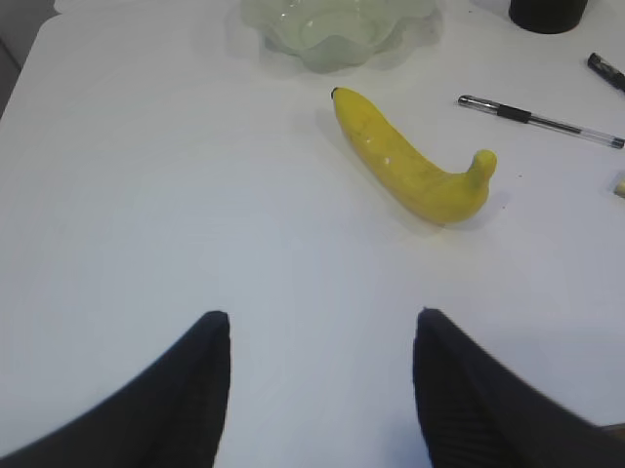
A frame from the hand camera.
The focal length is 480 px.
How far is the spot at pixel (544, 157) from where the picture was taken?
a) 70.9 centimetres b) 43.4 centimetres
Answer: b
What's the range from the camera to the spot at pixel (520, 287)?
a) 23.4 centimetres b) 36.1 centimetres
Answer: b
How far back from the lens is the spot at pixel (454, 430)?
a) 14.4 centimetres b) 9.2 centimetres
Answer: b
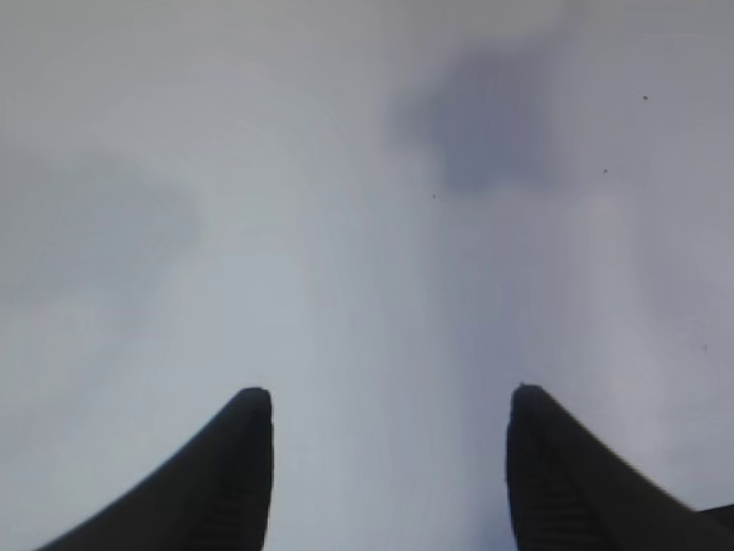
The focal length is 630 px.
How far is the spot at pixel (256, 294) from where the picture was taken?
a) 30.0 centimetres b) 18.0 centimetres
Answer: a
What's the range from the camera to the spot at pixel (703, 309)?
a) 61.4 centimetres b) 244.8 centimetres c) 30.8 centimetres d) 122.6 centimetres
Answer: c
How far back from the lens is the spot at pixel (314, 531)?
a) 126.8 centimetres b) 62.1 centimetres c) 30.4 centimetres
Answer: c
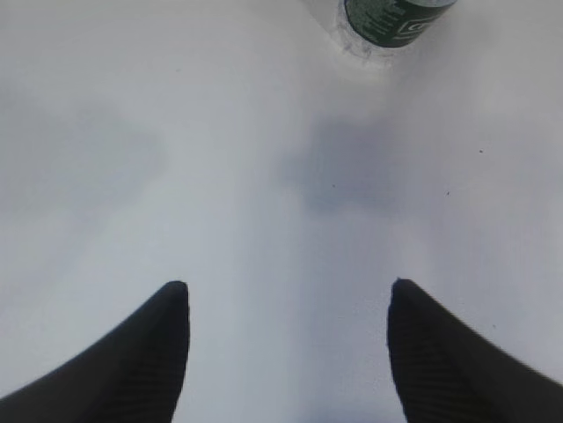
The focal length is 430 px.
How far is the spot at pixel (554, 218) from where the picture was taken?
a) 32.5 centimetres b) 8.1 centimetres c) 16.2 centimetres d) 65.0 centimetres
Answer: a
What's the range from the camera to the spot at pixel (80, 387)?
a) 14.6 centimetres b) 10.1 centimetres c) 4.9 centimetres d) 7.0 centimetres
Answer: d
How far back from the lens is the spot at pixel (293, 53)?
a) 30.6 centimetres b) 48.8 centimetres c) 77.8 centimetres
Answer: a
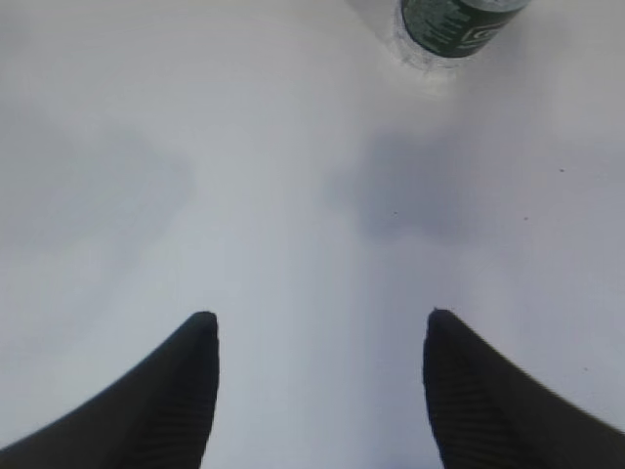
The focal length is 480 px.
How far is the spot at pixel (87, 397) from where the picture was taken?
a) 181.0 centimetres b) 52.2 centimetres c) 97.2 centimetres d) 28.0 centimetres
Answer: d
What's the range from the camera to the spot at pixel (395, 228)?
a) 15.1 centimetres b) 121.2 centimetres c) 30.3 centimetres d) 60.6 centimetres
Answer: c
How far back from the lens is the spot at pixel (400, 40)?
a) 60.5 centimetres b) 29.7 centimetres
Answer: b
